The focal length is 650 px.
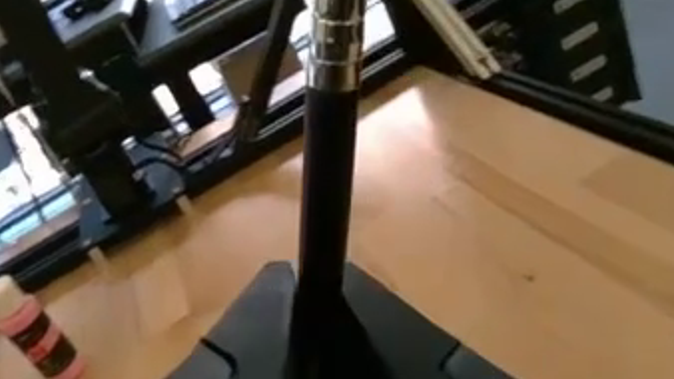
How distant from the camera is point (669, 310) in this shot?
0.357 metres

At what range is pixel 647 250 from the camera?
15.56 inches

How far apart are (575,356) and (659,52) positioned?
82.00 inches

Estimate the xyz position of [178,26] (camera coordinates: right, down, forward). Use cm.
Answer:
(-26.8, -27.3, 105.1)

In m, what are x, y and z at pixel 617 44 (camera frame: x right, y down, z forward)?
(0.319, -0.168, 0.794)

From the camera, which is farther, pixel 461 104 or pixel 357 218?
pixel 461 104

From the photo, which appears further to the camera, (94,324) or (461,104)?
(461,104)

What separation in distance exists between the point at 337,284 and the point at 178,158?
2.111ft

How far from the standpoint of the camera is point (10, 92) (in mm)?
993

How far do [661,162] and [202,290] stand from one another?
1.142 ft

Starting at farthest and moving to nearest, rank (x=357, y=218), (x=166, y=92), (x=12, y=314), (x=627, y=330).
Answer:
(x=166, y=92)
(x=357, y=218)
(x=12, y=314)
(x=627, y=330)

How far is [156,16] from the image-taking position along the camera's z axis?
3.854 ft

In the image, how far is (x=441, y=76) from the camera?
2.249ft

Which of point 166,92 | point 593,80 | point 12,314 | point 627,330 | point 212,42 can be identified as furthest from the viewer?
point 166,92

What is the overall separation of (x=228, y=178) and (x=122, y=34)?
1.600ft

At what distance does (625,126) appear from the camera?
490mm

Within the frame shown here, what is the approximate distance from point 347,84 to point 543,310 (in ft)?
1.090

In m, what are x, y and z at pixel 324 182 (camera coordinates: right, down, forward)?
(-0.002, -0.001, 0.089)

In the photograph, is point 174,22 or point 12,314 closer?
point 12,314

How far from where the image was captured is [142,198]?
26.35 inches

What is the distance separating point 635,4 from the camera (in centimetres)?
249.9

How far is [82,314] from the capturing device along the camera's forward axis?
58.0 centimetres

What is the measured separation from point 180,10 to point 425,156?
27.50 inches
